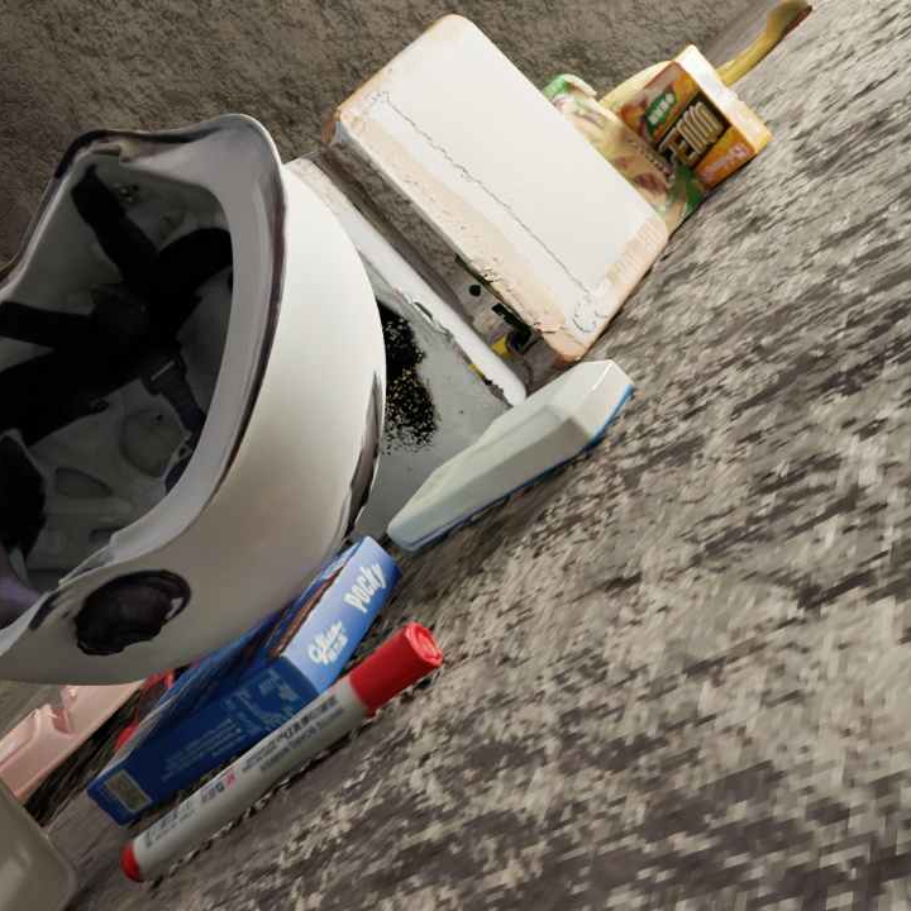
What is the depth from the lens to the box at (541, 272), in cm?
60.7
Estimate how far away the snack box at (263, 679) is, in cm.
50.5
